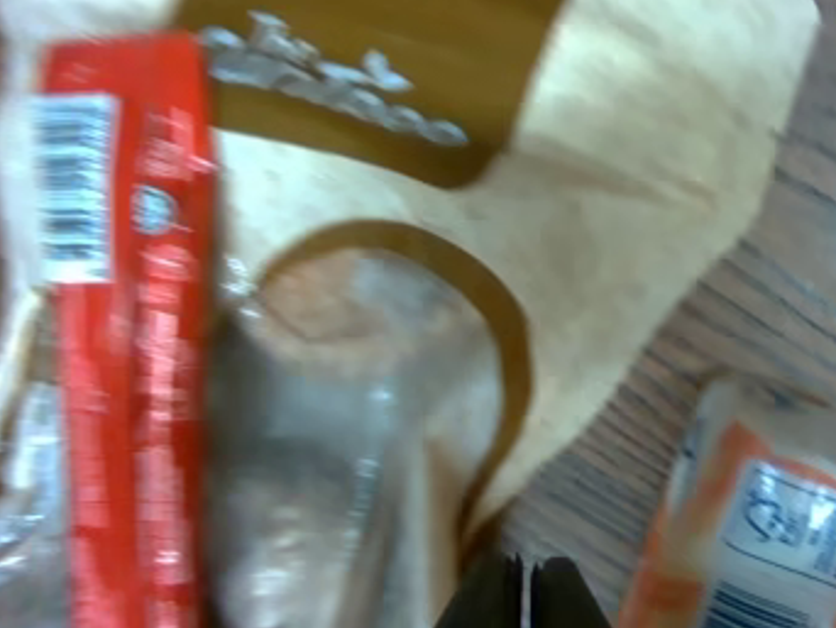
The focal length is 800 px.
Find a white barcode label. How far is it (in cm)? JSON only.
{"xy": [77, 116], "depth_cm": 13.4}
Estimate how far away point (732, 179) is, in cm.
13.7
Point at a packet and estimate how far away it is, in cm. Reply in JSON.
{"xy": [771, 580], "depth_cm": 10.6}
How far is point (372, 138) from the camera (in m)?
0.130
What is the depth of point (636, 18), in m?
0.143
